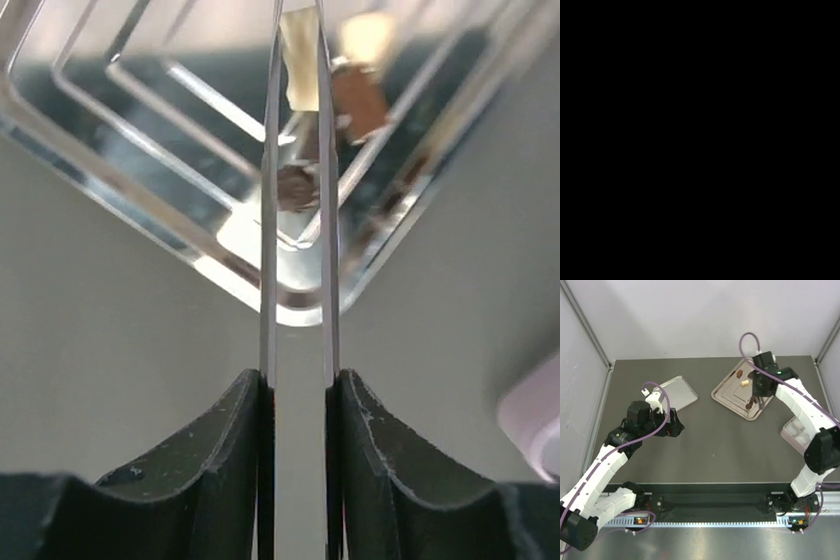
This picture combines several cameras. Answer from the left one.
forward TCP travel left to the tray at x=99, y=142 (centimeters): 18.3
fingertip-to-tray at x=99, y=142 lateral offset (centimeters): 12.2 left
